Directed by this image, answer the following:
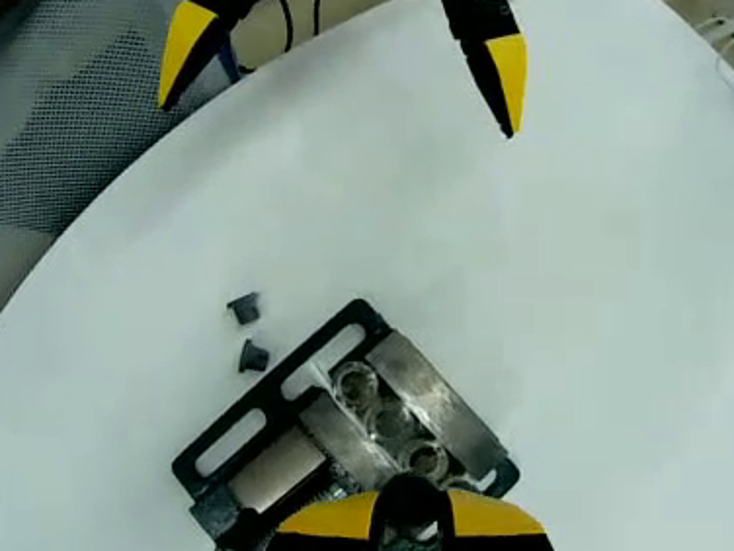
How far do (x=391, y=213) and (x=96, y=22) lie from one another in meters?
0.25

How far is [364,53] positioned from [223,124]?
0.376ft

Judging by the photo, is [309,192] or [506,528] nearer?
[506,528]

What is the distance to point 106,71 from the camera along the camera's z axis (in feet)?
0.74

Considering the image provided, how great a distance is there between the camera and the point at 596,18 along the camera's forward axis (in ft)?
1.00

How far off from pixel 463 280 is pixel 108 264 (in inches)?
8.94

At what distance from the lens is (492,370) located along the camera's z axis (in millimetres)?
219

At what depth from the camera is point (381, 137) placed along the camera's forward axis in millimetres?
258

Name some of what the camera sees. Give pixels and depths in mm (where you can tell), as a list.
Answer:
- stopper (410,503): 112 mm
- mesh chair (28,135)
- vials (381,399): 172 mm

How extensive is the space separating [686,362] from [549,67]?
0.25 metres

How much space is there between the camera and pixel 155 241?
0.786 feet

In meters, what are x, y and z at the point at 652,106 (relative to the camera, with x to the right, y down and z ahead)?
(0.244, -0.152, 0.276)

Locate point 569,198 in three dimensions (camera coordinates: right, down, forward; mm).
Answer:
(133, -53, 248)

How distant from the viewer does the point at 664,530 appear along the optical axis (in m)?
0.19

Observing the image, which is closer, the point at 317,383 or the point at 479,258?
the point at 317,383

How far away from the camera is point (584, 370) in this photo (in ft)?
0.72

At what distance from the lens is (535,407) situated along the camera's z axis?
0.698 feet

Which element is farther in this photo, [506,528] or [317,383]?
[317,383]
